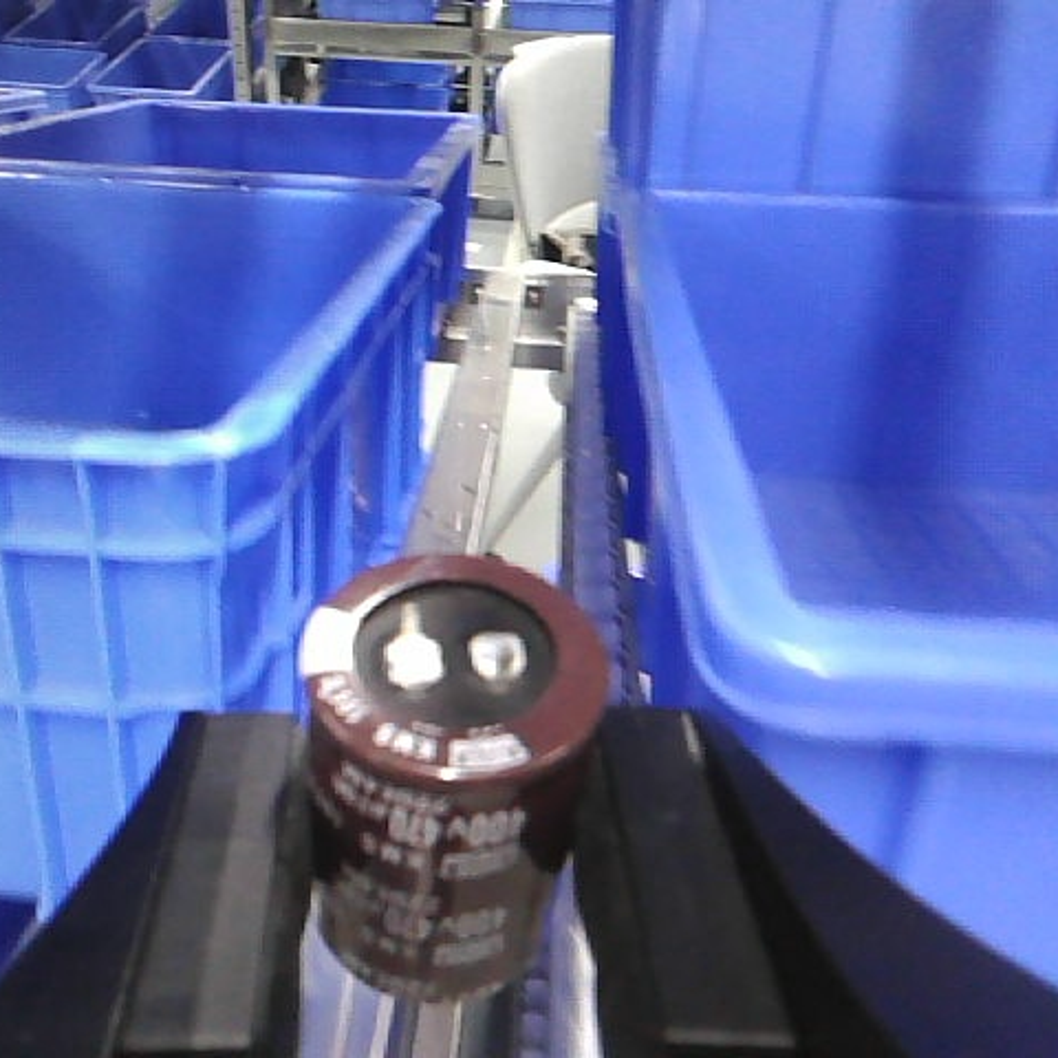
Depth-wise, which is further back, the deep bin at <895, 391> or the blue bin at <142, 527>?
The deep bin, it's more distant.
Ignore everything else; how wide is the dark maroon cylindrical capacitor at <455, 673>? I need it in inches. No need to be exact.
Roughly 1 in.
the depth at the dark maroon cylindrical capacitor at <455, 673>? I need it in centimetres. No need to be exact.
About 10 cm from the camera.
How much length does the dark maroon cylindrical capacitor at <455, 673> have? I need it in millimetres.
Around 42 mm long.
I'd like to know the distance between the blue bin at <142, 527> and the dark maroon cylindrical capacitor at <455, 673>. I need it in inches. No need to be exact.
I get 8 in.
